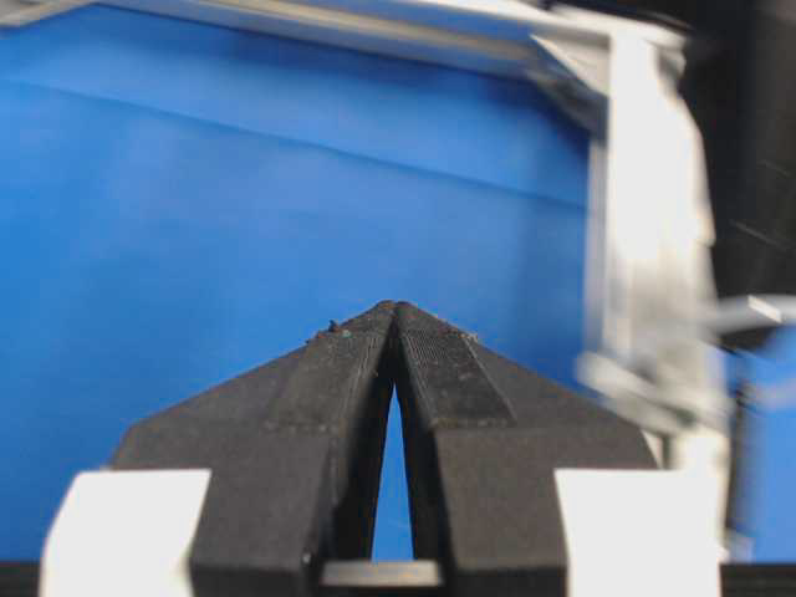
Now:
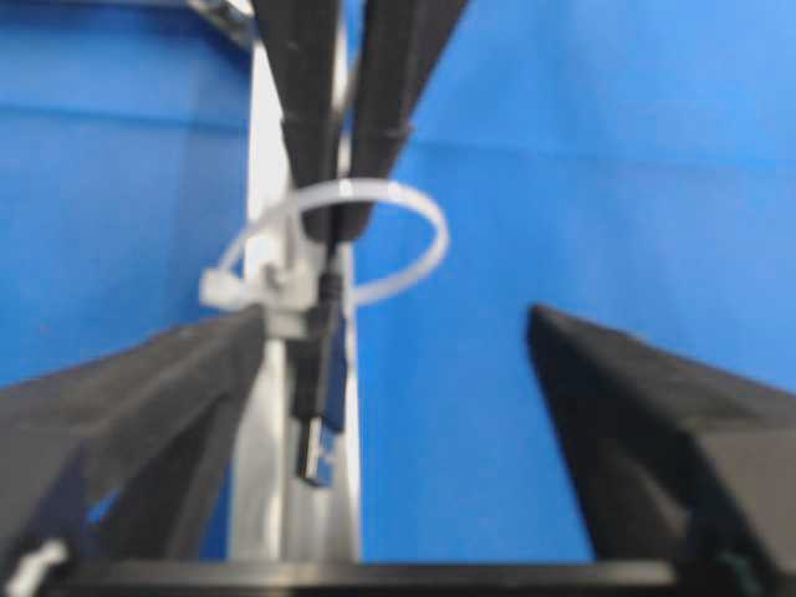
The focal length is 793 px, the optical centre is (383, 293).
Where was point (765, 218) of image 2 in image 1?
out of view
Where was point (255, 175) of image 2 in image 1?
[617, 263]
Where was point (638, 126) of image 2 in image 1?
out of view
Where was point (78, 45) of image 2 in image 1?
[421, 103]
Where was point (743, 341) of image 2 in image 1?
out of view
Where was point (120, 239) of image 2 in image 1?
[467, 304]
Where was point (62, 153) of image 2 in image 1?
[411, 210]
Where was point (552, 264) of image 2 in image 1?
out of view
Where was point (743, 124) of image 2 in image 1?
out of view
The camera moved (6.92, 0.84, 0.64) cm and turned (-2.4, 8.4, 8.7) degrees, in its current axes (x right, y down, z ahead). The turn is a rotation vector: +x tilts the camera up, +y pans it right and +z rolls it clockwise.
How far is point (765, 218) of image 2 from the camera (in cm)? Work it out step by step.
Same point in image 1: out of view, so can't triangulate
Depth by eye: about 29.3 cm
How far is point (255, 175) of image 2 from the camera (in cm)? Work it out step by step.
Same point in image 1: (617, 263)
Lens distortion: small
Without the rotation = (617, 263) rotated by (2.4, -8.4, -8.7) degrees = (487, 206)
Disparity in x = 487 - 255 = 232 px
Pixels from centre = 487 - 383 = 104 px
Depth = (focal length * move right - pixels from centre * move ahead) / disparity = (793 * 6.92 - 104 * 0.64) / 232 = (5487.56 - 66.56) / 232 = 5421 / 232 = 23.4 cm
